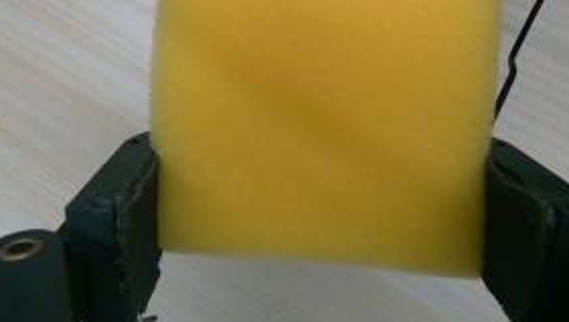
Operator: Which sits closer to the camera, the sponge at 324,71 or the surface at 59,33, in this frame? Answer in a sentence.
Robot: I'd say the sponge at 324,71.
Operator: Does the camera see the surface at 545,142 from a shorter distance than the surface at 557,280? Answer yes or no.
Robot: no
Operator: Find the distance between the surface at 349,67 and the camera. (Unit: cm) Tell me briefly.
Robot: About 8.1 centimeters.
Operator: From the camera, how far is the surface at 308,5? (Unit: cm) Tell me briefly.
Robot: Around 8.0 centimeters.
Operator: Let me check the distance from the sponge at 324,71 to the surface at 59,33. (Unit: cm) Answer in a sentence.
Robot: It's about 22.9 centimeters.
